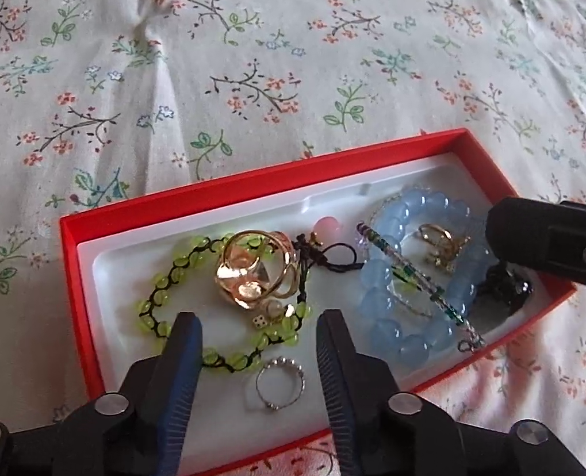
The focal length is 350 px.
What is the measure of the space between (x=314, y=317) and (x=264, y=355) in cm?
2.3

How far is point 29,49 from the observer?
0.245m

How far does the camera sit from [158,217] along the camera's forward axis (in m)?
0.147

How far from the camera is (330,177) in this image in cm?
17.2

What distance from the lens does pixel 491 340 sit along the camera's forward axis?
0.477 ft

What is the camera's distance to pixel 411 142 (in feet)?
0.573

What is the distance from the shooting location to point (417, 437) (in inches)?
2.71

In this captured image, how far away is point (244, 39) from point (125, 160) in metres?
0.127

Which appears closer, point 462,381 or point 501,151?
point 462,381

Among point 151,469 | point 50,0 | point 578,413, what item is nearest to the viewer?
point 151,469

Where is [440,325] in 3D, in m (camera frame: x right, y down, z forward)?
(0.056, 0.033, 0.150)

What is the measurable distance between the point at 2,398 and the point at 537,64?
0.445 meters

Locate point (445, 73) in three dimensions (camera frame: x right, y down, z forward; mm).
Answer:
(115, -120, 281)

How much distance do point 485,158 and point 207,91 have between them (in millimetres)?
163

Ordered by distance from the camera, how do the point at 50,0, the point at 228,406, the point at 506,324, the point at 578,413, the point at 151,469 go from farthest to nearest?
1. the point at 50,0
2. the point at 578,413
3. the point at 506,324
4. the point at 228,406
5. the point at 151,469

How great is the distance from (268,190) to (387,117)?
0.426 ft

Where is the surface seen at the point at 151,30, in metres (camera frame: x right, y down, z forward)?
(-0.098, -0.145, 0.258)

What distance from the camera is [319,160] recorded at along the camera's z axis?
0.161 meters

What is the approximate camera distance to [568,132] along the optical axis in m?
0.279

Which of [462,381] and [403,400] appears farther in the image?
[462,381]

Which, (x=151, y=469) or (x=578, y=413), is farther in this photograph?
(x=578, y=413)

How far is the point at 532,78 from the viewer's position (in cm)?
30.0

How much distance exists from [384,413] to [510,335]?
8.3 cm
